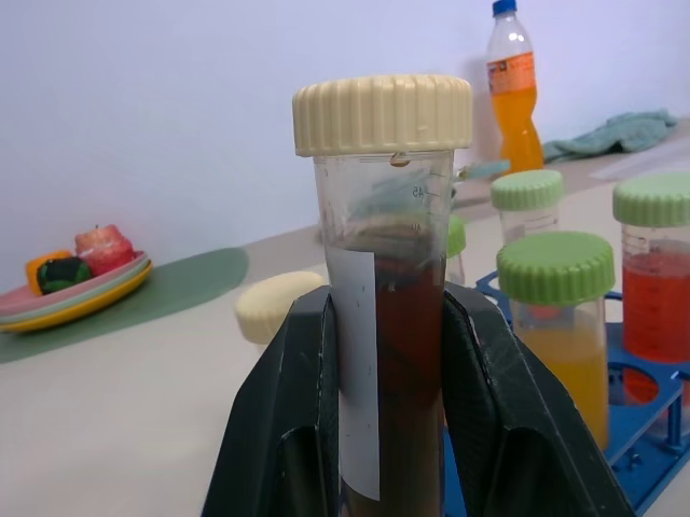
How far off is the spot at pixel [417, 169] from whoever took this picture (mm)? Format: JSON
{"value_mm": 74}
Depth of the spot at pixel [24, 365] from the viewer (mm)? Format: JSON
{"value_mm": 448}
Could you estimate how much farther the spot at pixel [631, 501] is from the camera than the spot at pixel [578, 327] (mm)? Format: JSON
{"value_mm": 41}
Let me know the depth of the spot at pixel [456, 394]. Give it in mm. Format: JSON
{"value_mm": 76}
